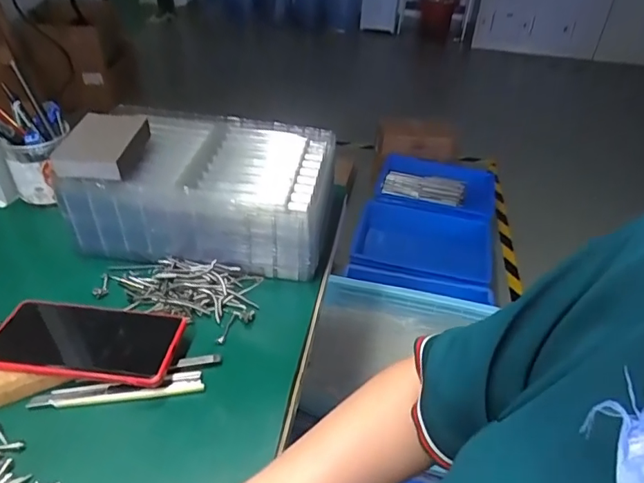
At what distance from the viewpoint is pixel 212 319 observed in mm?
508

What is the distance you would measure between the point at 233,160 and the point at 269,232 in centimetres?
9.6

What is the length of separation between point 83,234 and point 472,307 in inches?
25.15

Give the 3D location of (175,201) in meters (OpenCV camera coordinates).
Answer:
(-0.147, -0.040, 0.509)

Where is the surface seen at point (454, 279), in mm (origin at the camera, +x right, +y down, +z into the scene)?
(352, 102, 1350)

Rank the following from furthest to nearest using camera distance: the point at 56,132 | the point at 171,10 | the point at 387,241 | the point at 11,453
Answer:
1. the point at 171,10
2. the point at 387,241
3. the point at 56,132
4. the point at 11,453

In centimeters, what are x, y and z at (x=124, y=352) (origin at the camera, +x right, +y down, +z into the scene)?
(-32.6, 18.4, 83.8)

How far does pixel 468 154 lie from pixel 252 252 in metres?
1.758

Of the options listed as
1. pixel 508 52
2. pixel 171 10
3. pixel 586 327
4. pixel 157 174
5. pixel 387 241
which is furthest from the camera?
pixel 171 10

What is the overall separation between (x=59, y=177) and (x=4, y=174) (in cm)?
15.2

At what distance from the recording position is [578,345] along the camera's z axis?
228 mm

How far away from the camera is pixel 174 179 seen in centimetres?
51.4

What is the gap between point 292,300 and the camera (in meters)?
0.539

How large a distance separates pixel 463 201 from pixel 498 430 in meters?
1.603

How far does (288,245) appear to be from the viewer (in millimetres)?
532

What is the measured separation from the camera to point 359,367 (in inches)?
32.97

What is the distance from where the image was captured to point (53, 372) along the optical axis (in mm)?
429

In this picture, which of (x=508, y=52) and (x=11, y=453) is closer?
(x=11, y=453)

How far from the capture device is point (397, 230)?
1.603 metres

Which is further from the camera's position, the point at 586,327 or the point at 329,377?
the point at 329,377

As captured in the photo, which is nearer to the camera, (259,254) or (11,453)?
(11,453)

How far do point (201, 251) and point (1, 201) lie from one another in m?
0.285

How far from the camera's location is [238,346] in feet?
1.601
